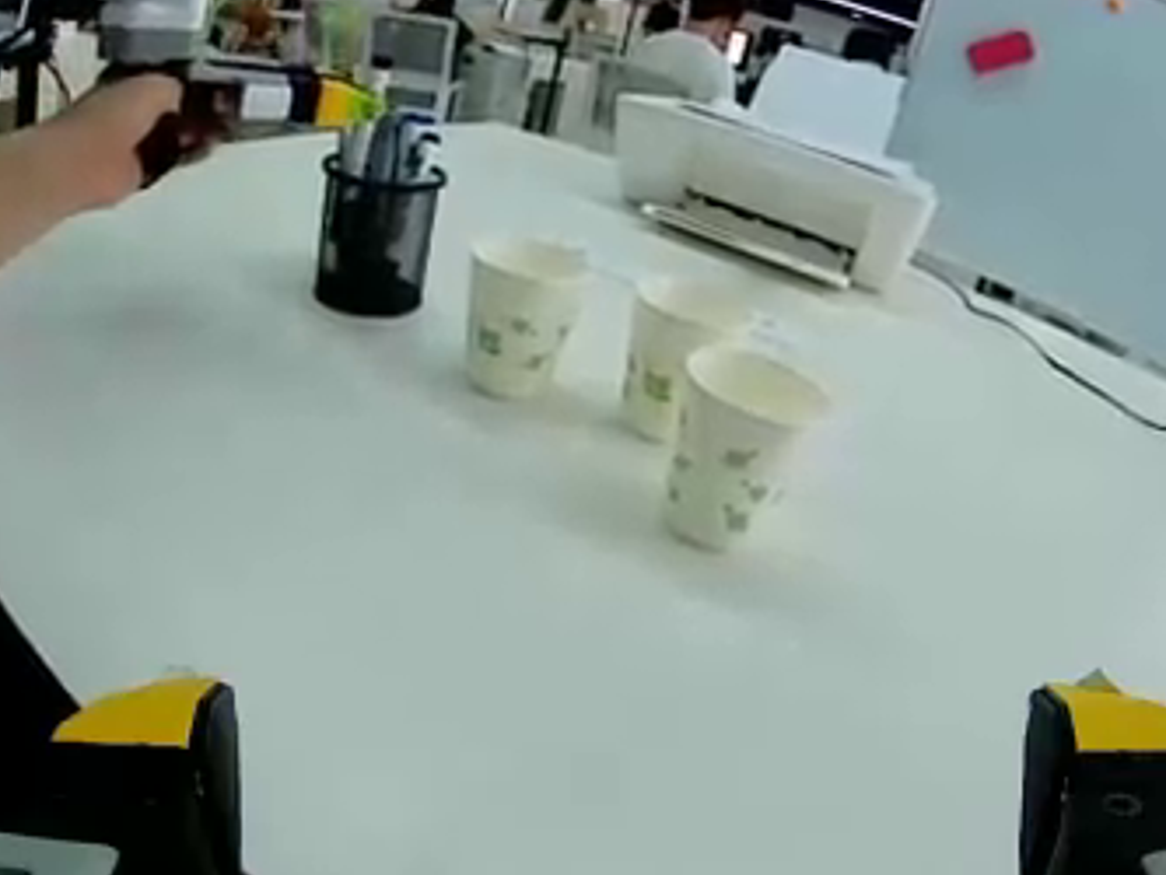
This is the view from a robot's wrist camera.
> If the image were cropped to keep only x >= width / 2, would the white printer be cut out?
no
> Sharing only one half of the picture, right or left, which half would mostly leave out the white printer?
left
